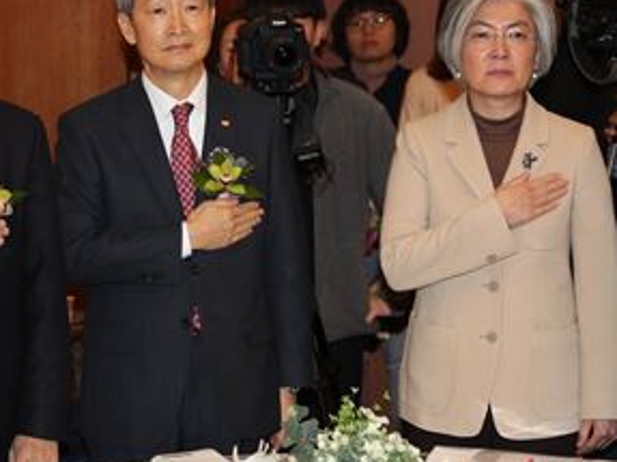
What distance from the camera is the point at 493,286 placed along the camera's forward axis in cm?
411

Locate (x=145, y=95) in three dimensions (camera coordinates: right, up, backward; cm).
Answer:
(-35, 29, -408)

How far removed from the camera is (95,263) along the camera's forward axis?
3.91 m

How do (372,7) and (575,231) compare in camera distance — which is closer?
(575,231)

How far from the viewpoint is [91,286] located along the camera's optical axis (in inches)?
158

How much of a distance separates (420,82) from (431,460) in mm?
3476

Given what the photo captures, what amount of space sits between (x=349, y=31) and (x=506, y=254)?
138 inches

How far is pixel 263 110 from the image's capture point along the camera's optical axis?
4126mm

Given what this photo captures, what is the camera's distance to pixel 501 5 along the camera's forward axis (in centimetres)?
414

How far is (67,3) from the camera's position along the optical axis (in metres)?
6.55

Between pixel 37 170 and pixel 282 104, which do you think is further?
pixel 282 104

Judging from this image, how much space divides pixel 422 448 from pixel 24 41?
2.94 m

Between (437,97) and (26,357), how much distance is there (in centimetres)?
343

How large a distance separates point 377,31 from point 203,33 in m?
3.40

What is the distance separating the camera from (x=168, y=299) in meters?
3.95

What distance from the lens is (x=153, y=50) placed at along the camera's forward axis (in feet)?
13.2

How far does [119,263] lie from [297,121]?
1.02 meters

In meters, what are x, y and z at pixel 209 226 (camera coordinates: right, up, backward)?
(-0.20, 0.01, -3.87)

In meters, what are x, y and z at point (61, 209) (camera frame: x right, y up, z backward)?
(-0.53, 0.05, -4.01)

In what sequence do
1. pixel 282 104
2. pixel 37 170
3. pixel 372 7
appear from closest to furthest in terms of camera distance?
pixel 37 170 → pixel 282 104 → pixel 372 7

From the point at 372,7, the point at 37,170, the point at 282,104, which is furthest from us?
the point at 372,7

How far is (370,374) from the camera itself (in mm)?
6807

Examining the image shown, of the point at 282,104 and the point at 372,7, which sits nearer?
the point at 282,104
